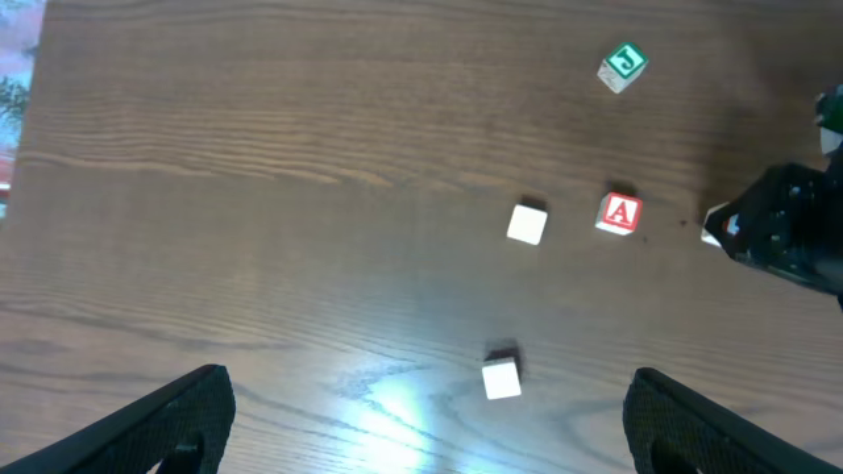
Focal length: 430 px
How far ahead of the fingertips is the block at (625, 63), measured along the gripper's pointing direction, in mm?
364
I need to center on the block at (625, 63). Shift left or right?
right
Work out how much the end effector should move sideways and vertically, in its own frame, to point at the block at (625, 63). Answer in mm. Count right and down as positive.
[190, -42]
